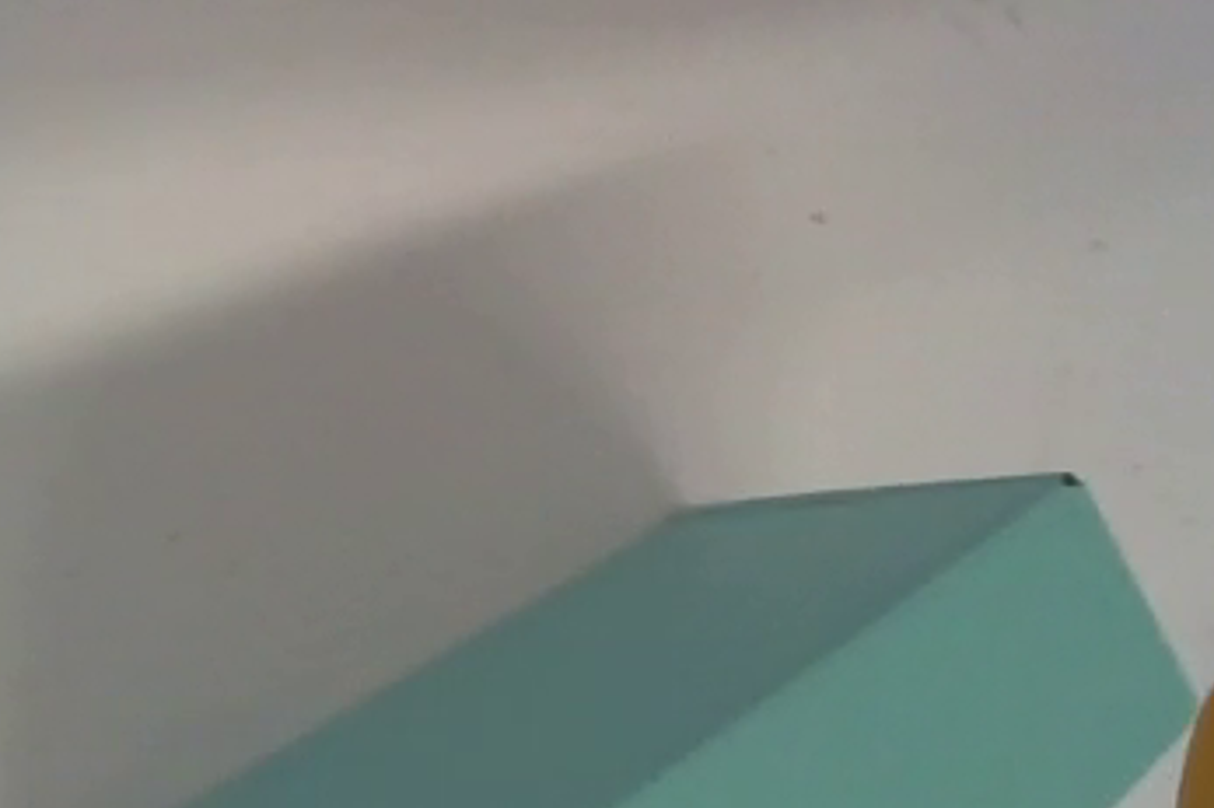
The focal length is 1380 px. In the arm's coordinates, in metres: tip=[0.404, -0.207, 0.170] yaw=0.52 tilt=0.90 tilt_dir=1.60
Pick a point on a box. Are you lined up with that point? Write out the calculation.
Box: pixel (659, 792)
Spot straight below the gripper: (7, 712)
Offset right in the image ≈ 0.058 m
Offset up in the image ≈ -0.008 m
Image right, in the arm's axes = (cos(yaw), sin(yaw)) = (cos(0.52), sin(0.52)) = (0.868, 0.497)
Image up, in the arm's axes = (-sin(yaw), cos(yaw)) = (-0.497, 0.868)
Move = offset right × image right + offset up × image up = 0.058 × (0.868, 0.497) + (-0.008) × (-0.497, 0.868) = (0.054, 0.022) m
Goal = tip + move = (0.404, -0.207) + (0.054, 0.022) = (0.458, -0.185) m
Distance to move = √(0.054² + 0.022²) = 0.058 m
Lined up (within 0.02 m)? 0.058 ≥ 0.02, so no
